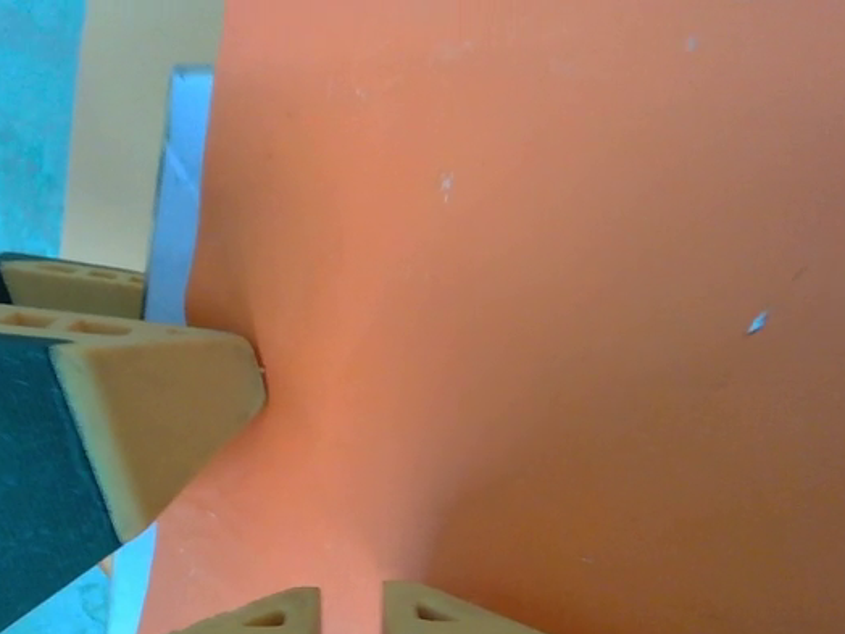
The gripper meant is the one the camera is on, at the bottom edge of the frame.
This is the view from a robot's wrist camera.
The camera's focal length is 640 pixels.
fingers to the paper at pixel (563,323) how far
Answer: 2.0 in.
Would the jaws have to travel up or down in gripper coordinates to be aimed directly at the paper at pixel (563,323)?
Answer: Up.
